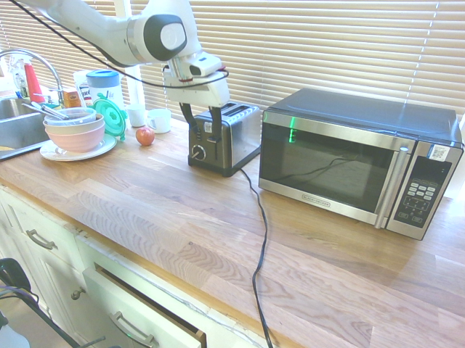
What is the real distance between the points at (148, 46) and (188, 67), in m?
0.117
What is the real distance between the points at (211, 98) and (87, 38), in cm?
27.7
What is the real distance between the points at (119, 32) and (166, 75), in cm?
18.1
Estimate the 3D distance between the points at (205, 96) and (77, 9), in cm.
29.7
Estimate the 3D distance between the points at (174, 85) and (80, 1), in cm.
27.1
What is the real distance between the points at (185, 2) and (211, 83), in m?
0.168
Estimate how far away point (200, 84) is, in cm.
68.6
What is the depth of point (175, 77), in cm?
72.6
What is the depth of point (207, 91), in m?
0.683
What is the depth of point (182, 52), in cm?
63.9
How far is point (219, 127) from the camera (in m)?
0.756
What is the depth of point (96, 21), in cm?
56.5
